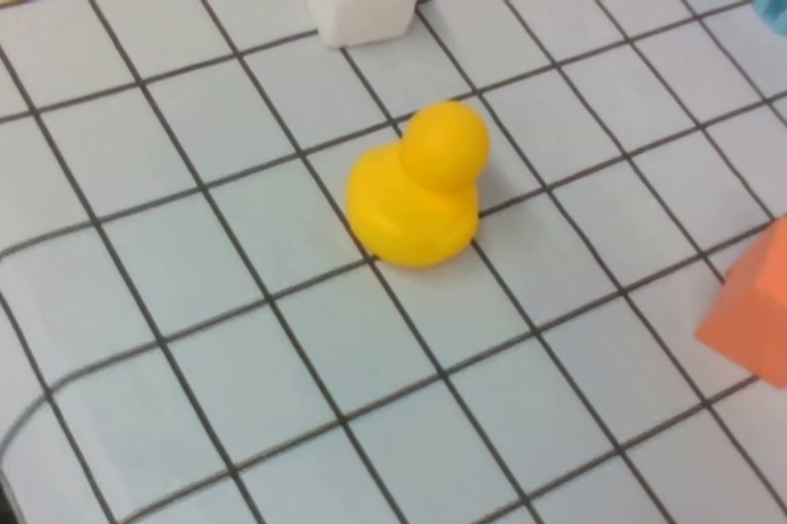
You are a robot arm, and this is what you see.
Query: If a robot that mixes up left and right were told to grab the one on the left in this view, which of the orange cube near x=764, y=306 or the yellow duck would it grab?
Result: the orange cube
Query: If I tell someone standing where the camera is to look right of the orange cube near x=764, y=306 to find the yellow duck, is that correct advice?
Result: no
